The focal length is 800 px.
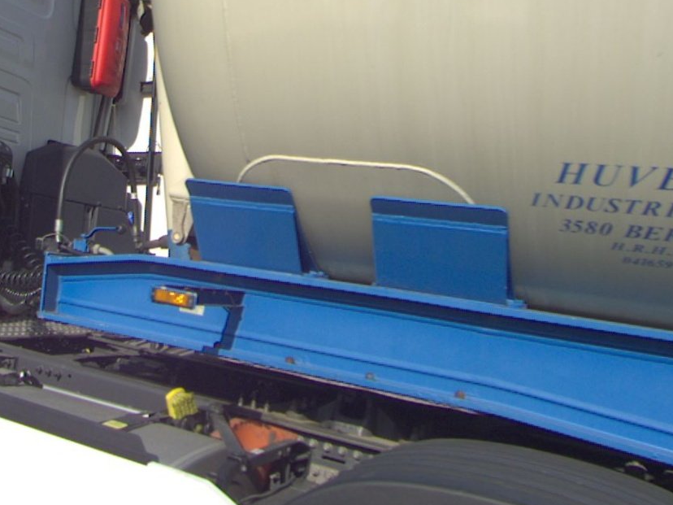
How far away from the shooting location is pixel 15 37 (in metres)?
4.02

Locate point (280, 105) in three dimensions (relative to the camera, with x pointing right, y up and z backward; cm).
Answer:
(-15, 37, -211)

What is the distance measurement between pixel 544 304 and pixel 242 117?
94 centimetres

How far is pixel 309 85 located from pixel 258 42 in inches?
6.6

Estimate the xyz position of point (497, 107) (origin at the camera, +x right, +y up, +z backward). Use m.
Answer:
(0.35, 0.32, -1.92)

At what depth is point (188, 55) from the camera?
2.18m

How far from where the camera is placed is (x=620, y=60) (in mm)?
1786

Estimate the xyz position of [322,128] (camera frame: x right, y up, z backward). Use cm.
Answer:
(-4, 31, -211)

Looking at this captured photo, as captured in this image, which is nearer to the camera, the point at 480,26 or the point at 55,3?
the point at 480,26

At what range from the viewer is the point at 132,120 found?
4990 mm

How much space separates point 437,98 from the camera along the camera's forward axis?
1.96m

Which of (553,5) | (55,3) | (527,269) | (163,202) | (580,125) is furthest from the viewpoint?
(163,202)

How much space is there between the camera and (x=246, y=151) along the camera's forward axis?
87.7 inches

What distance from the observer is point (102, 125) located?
189 inches

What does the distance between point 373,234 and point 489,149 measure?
0.45 meters

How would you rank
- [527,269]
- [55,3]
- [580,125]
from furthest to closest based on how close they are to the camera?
[55,3] > [527,269] > [580,125]

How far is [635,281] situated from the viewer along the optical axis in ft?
6.97

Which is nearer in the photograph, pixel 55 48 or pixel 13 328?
pixel 13 328

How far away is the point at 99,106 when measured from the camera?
4.77 m

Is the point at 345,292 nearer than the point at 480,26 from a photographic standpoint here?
No

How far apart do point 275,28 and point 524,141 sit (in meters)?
0.65

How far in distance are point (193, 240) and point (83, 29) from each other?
2273 mm

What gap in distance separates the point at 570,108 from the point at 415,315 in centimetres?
73
